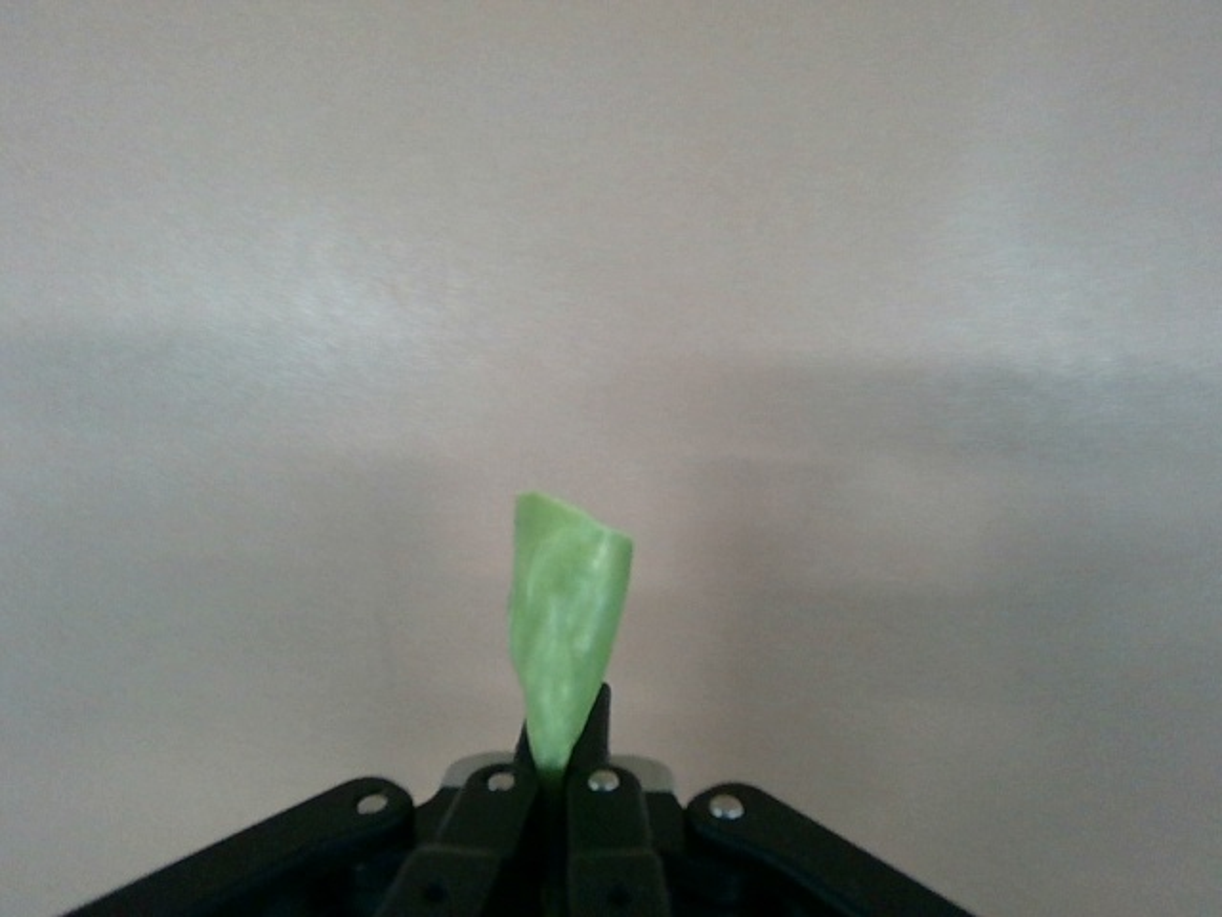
Input: Tell me the width of the lettuce in the real world.
Output: About 1.8 centimeters.
Input: Say the depth of the lettuce.
Output: Estimated at 12.8 centimeters.
Input: The lettuce: how long?
Output: Probably 4.6 centimeters.
